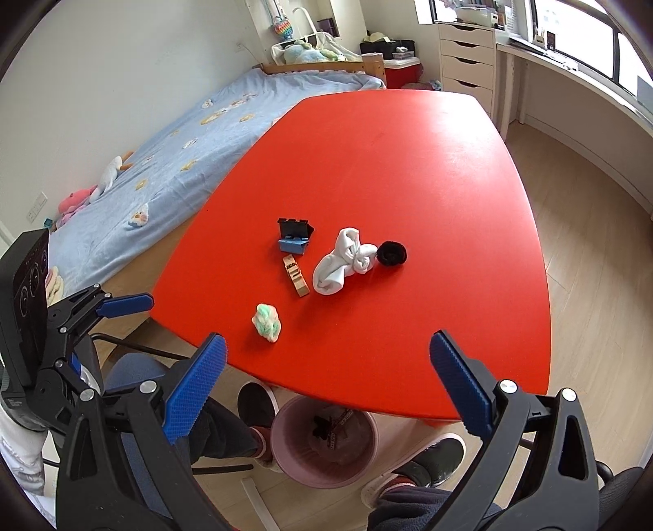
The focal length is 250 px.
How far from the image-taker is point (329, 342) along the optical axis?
22.6 centimetres

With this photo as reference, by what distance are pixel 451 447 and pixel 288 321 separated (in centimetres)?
54.2

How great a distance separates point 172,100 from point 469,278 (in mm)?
1865

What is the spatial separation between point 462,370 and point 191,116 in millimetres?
1771

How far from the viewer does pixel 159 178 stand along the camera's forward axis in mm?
767

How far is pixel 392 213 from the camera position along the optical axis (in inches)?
11.76

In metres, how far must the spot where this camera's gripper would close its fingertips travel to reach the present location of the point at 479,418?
0.09

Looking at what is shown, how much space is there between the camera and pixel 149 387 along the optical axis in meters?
0.06

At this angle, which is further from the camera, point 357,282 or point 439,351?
point 357,282

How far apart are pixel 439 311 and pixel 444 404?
8.8 cm

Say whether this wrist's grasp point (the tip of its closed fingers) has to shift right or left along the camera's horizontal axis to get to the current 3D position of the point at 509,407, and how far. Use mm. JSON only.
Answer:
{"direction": "right", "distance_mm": 57}

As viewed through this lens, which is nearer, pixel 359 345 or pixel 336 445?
pixel 359 345

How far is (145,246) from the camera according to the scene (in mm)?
602

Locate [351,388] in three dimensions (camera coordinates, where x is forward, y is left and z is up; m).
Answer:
(0.196, -0.021, -0.106)

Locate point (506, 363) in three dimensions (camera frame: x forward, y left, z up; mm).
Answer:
(169, -161, -88)

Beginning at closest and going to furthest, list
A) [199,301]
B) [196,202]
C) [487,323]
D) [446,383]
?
[446,383]
[487,323]
[199,301]
[196,202]

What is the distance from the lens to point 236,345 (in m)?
0.24

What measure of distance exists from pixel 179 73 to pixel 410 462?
217.5 cm

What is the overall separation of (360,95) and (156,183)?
2.512 ft

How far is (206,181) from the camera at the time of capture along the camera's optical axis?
64.8 cm

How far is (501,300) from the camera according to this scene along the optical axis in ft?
0.67

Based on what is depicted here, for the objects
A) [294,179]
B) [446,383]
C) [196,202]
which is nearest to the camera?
[446,383]

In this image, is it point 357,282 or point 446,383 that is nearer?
point 446,383

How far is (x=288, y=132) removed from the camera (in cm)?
51.6

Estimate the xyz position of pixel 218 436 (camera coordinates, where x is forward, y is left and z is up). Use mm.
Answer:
(312, 174, -279)

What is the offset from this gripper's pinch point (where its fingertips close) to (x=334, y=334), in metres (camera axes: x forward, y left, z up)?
(0.100, -0.007, -0.029)

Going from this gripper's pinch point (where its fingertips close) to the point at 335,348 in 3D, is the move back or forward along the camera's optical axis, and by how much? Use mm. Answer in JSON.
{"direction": "forward", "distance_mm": 92}
